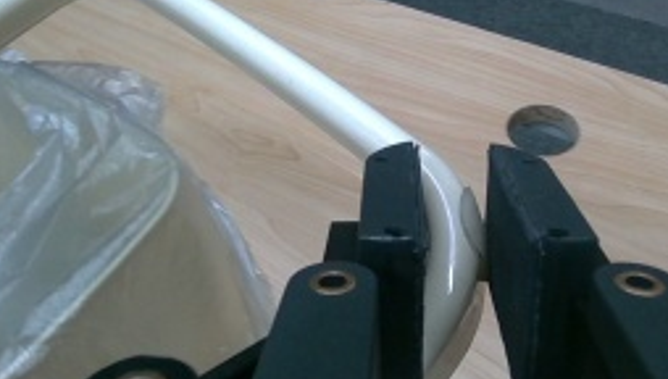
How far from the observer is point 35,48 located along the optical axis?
1.727ft

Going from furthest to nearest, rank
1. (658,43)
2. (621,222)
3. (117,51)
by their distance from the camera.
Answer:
(658,43) > (117,51) > (621,222)

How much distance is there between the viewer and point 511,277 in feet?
0.275

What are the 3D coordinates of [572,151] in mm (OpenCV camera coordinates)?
(158, -25, 363)

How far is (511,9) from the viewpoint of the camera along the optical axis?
142.0 centimetres

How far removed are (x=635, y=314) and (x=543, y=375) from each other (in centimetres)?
2.1

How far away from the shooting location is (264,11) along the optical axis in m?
0.516

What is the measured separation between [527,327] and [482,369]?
0.228 metres

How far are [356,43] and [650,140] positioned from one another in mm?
239

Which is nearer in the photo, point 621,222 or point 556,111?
point 621,222

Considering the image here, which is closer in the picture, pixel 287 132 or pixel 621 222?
pixel 621 222

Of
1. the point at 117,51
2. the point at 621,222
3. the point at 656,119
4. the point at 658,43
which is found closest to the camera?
the point at 621,222

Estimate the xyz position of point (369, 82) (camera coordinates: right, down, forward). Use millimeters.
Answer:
(28, -82, 435)

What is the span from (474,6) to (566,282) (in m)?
1.500

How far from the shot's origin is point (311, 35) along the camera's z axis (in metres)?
0.484

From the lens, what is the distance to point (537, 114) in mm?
389

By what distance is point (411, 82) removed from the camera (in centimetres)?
42.8

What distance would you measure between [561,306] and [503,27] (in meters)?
1.431

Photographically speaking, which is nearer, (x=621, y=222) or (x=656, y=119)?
(x=621, y=222)

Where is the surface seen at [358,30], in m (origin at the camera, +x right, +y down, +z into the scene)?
(0.022, -0.136, 0.480)

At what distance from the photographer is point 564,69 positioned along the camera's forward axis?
41.2 centimetres

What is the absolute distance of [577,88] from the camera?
39.8 cm

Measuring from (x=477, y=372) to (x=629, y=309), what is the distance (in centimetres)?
24.1
